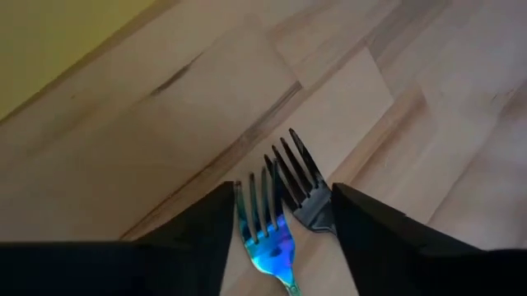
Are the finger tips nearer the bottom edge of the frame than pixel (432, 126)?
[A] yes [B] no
A
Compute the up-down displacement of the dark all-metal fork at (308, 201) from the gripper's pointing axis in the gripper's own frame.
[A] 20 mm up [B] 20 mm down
B
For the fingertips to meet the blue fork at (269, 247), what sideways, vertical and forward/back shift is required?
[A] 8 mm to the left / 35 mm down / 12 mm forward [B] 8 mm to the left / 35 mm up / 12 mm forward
A
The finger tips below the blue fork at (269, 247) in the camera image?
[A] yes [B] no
B
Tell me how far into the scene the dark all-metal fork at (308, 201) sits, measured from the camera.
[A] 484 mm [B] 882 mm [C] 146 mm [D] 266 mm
C
